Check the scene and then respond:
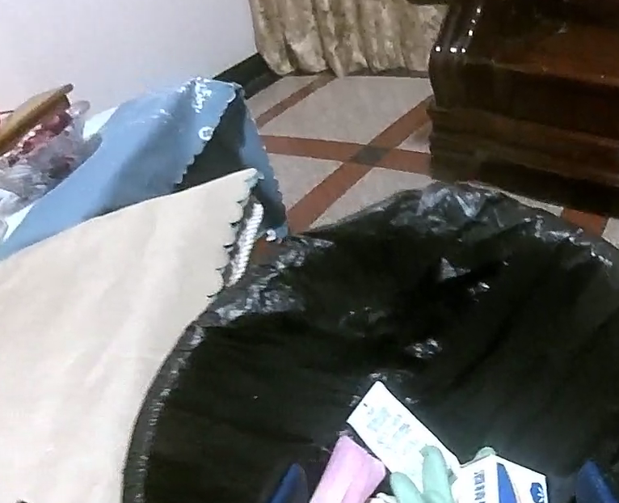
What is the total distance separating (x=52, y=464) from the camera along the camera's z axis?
0.326 metres

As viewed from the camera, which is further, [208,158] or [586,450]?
[208,158]

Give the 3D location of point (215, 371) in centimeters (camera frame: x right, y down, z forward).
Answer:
(-6.6, 7.8, 32.8)

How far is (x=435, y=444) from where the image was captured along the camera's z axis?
347mm

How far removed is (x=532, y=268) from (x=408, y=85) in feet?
6.188

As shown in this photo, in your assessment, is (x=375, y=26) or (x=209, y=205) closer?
(x=209, y=205)

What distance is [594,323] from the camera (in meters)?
0.253

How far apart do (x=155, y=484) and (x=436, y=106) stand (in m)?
1.165

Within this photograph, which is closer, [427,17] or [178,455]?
[178,455]

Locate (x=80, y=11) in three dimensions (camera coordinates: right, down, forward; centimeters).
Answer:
(-107.0, -106.8, 184.9)

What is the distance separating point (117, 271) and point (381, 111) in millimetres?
1541

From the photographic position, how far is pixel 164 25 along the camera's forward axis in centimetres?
219.3

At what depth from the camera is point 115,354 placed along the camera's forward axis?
0.395m

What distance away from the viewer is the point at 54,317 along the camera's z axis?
482 mm

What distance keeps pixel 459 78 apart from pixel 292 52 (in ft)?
5.291

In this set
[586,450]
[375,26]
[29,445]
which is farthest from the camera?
[375,26]

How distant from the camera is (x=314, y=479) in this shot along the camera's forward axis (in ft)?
1.098

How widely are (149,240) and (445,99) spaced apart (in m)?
0.915

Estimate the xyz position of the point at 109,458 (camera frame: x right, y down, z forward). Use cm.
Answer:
(-15.0, 13.5, 31.1)

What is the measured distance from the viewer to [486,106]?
111.4 cm

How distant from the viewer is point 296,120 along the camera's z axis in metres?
2.038

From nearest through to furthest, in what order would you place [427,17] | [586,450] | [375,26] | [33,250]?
[586,450], [33,250], [427,17], [375,26]

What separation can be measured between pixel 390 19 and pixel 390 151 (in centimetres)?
87.9
